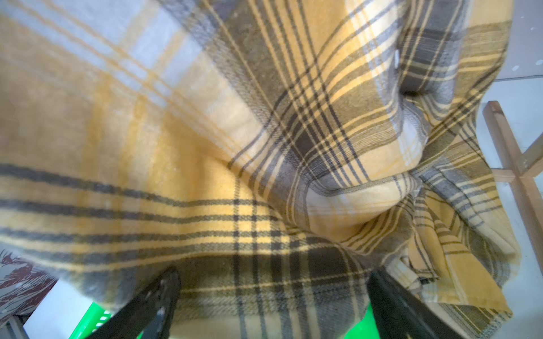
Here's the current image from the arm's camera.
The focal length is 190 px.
What is the distance between the camera and the yellow plaid shirt at pixel (x=264, y=147) (inches)? No need to be exact. Return JSON. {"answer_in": 6}
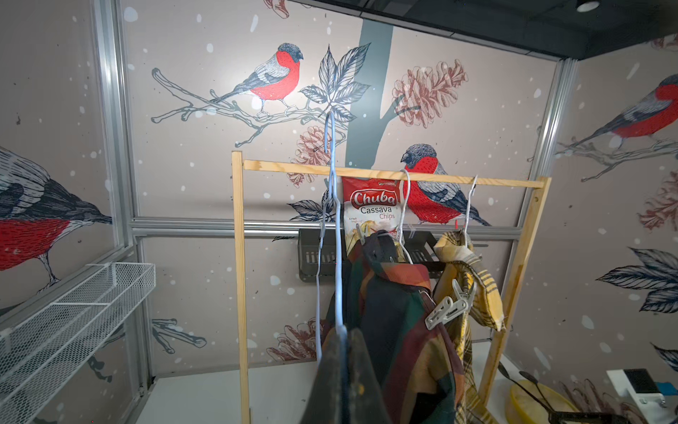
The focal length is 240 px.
What is the distance between the camera and pixel (x=176, y=277) (inches)? No need to be exact. Return JSON. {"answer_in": 26}
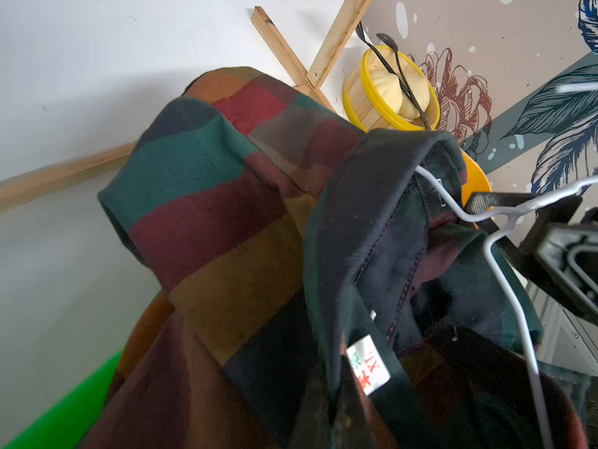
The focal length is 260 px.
What is the distance between the camera and the dark maroon-orange-green check shirt at pixel (x=213, y=219) (inches)? No need to be exact. Return JSON. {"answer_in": 6}
